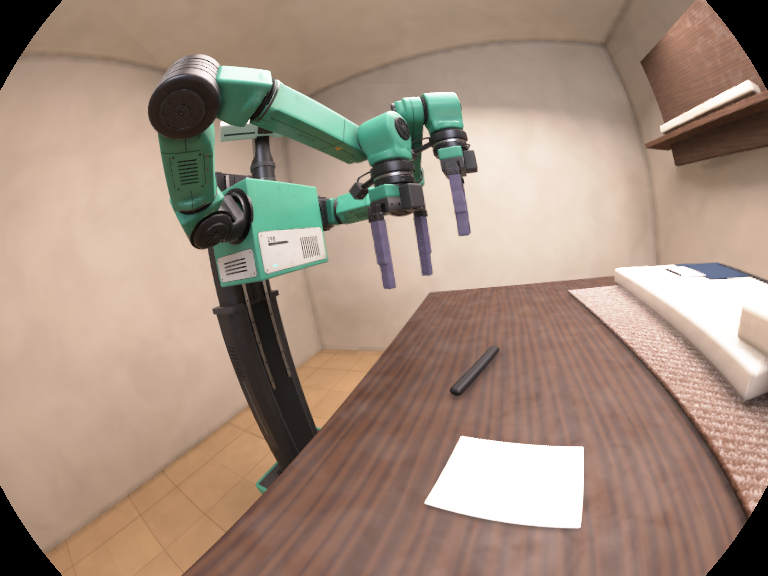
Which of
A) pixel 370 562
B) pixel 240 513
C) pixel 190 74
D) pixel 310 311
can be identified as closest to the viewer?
pixel 370 562

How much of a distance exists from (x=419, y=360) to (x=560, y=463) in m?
0.289

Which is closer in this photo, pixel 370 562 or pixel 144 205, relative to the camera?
pixel 370 562

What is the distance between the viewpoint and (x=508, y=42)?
1246 mm

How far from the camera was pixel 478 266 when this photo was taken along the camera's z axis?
1827mm

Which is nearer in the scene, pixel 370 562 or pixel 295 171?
pixel 370 562

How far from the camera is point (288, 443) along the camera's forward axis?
680 millimetres

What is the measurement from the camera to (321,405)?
155.4cm

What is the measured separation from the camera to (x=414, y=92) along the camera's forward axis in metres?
1.646

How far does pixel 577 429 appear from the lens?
0.613ft

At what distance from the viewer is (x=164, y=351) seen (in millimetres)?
1078

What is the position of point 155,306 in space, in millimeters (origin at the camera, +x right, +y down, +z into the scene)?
(-1279, 104, 1059)

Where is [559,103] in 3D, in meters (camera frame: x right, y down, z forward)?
(1.311, -1.378, 1.279)

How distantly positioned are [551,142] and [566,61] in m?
0.827

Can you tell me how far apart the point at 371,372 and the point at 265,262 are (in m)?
0.291

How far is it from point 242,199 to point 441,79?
1971 millimetres

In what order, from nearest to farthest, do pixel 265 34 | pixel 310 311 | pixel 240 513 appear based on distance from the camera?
pixel 240 513
pixel 265 34
pixel 310 311

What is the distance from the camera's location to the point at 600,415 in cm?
18.9

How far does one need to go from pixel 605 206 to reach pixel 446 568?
85.56 inches

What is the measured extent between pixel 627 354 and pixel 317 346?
8.163 feet

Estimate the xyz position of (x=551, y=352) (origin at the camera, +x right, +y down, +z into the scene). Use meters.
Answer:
(0.267, 0.103, 0.347)

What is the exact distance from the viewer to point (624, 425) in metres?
0.159

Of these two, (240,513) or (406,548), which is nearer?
(406,548)
